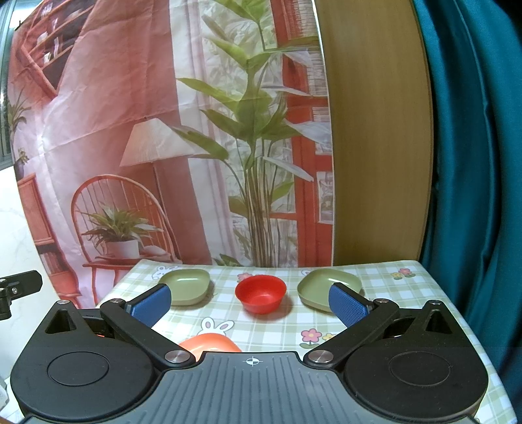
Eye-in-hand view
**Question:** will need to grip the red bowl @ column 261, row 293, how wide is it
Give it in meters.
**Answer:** 0.11

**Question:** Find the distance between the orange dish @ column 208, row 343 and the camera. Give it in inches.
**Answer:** 16

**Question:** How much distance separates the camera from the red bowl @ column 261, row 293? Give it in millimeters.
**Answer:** 582

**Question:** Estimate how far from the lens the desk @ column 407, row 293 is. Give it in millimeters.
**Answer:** 505

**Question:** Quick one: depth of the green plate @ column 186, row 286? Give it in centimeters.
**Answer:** 64

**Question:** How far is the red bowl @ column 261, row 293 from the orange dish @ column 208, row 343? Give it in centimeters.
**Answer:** 20

